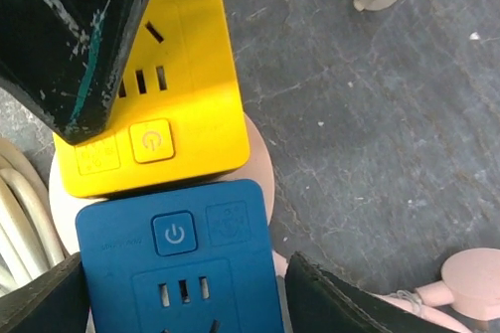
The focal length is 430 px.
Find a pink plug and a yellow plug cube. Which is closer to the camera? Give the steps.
Pink plug: at (485, 284), depth ≈ 20.6 cm
Yellow plug cube: at (172, 139), depth ≈ 13.1 cm
Depths: 13.1 < 20.6
Closer to the camera: yellow plug cube
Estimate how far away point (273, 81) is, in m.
0.222
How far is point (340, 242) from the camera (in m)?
0.227
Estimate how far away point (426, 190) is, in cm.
22.9
